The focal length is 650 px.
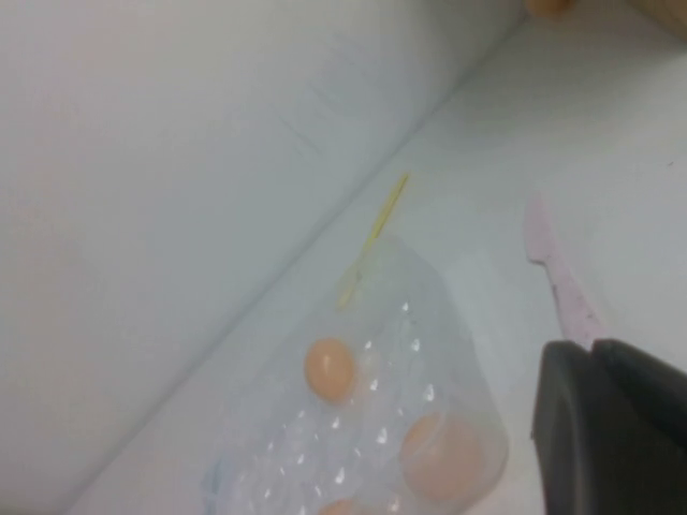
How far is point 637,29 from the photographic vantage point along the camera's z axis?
48.1 cm

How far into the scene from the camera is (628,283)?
0.353 meters

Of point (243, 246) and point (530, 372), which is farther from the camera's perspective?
point (243, 246)

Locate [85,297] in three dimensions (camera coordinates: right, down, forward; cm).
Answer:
(-28.5, 3.8, 74.5)

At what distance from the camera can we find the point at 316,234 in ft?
2.514

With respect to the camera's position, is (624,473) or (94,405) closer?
(624,473)

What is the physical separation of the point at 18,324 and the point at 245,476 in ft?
1.113

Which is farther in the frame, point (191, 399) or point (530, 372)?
point (191, 399)

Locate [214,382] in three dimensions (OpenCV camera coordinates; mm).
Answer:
(-152, 149, 818)

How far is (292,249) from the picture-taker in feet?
2.495

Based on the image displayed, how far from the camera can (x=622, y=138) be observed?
426 mm

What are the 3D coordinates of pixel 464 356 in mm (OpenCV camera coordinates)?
(86, 61, 433)

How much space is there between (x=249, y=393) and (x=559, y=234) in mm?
399

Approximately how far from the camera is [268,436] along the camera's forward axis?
0.610 metres

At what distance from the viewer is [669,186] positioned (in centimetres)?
36.8

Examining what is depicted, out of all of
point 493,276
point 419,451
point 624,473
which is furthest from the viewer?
point 493,276

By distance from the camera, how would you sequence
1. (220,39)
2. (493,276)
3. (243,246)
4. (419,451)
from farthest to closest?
(243,246)
(220,39)
(493,276)
(419,451)

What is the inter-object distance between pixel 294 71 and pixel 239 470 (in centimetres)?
39.1

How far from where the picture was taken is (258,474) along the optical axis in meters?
0.588

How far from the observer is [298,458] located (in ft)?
1.791

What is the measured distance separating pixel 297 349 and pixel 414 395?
225 mm

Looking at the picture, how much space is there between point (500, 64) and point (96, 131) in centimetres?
40.0

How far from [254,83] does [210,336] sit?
0.332 meters
